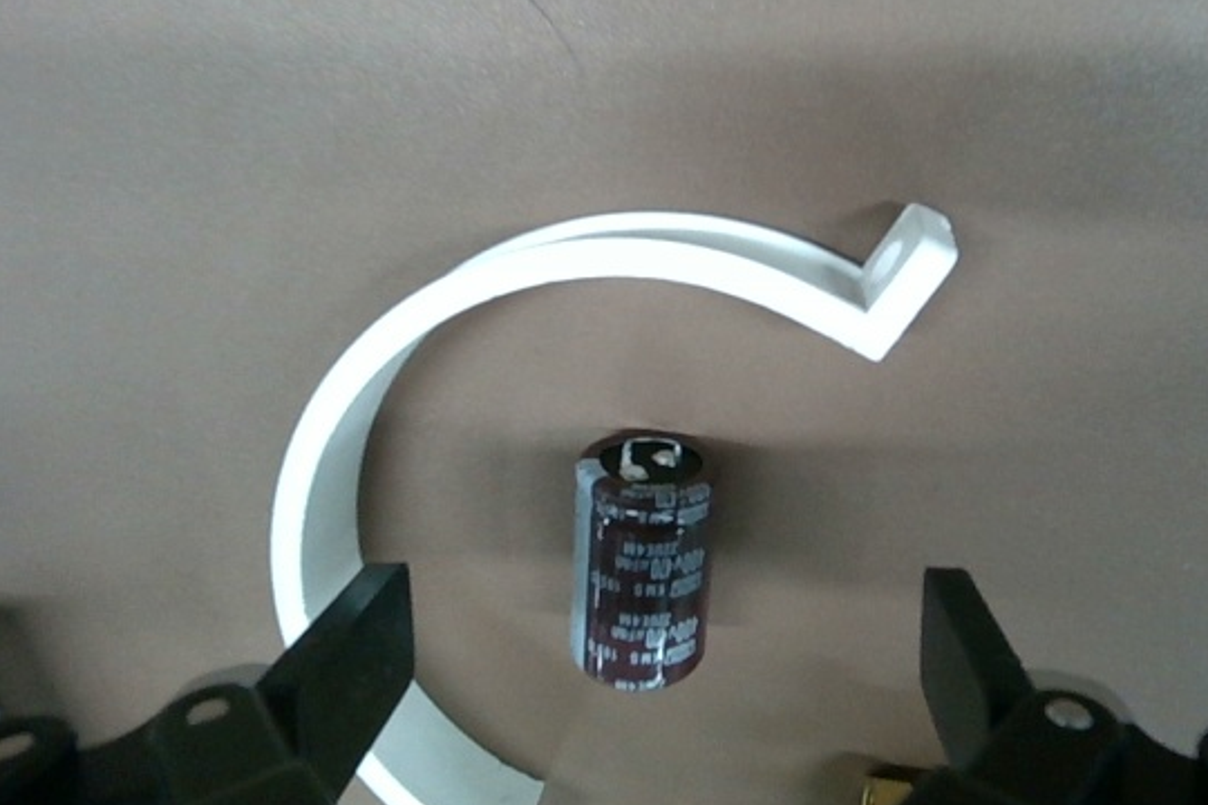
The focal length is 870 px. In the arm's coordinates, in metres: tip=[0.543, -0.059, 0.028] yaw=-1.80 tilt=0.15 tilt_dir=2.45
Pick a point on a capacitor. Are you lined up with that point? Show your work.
Capacitor: pixel (647, 560)
Going straight down, the gripper lands at: (671, 589)
Offset right in the image ≈ -0.005 m
Offset up in the image ≈ 0.007 m
Image right, in the arm's axes = (cos(yaw), sin(yaw)) = (cos(-1.80), sin(-1.80)) = (-0.227, -0.974)
Image up, in the arm's axes = (-sin(yaw), cos(yaw)) = (0.974, -0.227)
Move = offset right * image right + offset up * image up = -0.005 * (-0.227, -0.974) + 0.007 * (0.974, -0.227) = (0.008, 0.003) m
New position = tip + move = (0.543, -0.059) + (0.008, 0.003) = (0.551, -0.056) m
Length of the move = sqrt(0.008^2 + 0.003^2) = 0.009 m
Lined up (within 0.02 m)? 0.009 < 0.02, so yes
